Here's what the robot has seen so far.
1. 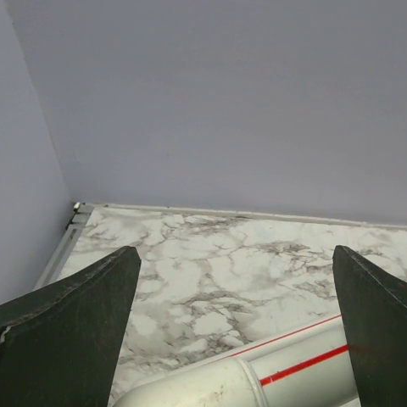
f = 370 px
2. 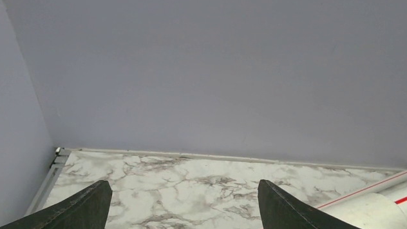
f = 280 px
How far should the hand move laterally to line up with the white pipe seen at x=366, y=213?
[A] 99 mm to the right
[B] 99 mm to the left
A
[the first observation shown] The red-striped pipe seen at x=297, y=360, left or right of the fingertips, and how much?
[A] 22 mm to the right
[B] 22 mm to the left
A
